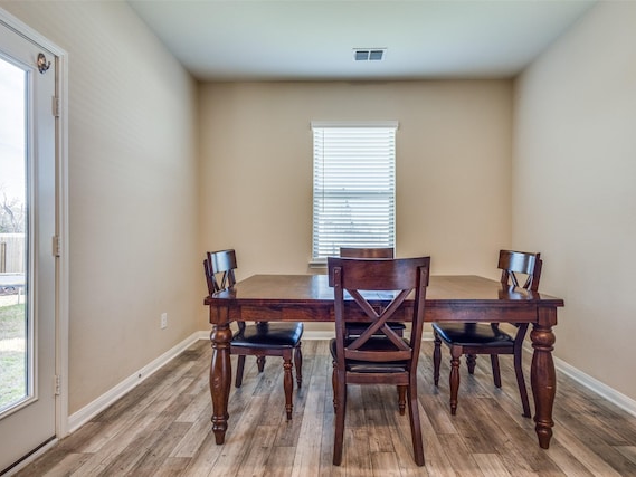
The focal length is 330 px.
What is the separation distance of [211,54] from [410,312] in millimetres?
2786

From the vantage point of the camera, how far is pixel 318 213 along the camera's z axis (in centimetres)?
345

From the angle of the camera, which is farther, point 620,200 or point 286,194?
point 286,194

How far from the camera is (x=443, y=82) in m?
3.34

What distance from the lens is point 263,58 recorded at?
3011mm

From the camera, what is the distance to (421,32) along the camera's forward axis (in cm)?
257

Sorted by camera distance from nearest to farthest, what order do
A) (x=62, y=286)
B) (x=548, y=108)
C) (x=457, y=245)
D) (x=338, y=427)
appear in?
(x=338, y=427) → (x=62, y=286) → (x=548, y=108) → (x=457, y=245)

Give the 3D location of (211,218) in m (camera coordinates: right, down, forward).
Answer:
(-1.10, -0.21, 3.51)

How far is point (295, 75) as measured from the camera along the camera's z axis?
3.29 meters

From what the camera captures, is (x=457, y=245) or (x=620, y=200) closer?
(x=620, y=200)

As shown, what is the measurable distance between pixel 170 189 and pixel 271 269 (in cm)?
121

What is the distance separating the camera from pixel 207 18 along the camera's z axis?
8.18ft

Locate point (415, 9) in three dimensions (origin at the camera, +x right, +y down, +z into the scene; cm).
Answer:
(69, -163, 232)

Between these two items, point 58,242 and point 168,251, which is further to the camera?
point 168,251

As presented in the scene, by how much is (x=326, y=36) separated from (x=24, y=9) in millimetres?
1859

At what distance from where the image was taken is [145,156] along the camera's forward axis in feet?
8.52

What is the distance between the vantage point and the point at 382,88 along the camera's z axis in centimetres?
337

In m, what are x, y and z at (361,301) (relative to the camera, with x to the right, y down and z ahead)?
(0.20, 0.28, 1.46)

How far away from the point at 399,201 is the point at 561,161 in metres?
1.40

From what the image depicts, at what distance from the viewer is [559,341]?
2.57m

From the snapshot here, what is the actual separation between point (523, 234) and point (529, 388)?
150 cm

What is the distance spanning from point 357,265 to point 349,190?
2.12 m

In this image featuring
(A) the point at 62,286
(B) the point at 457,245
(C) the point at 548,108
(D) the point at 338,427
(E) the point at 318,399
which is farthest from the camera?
(B) the point at 457,245
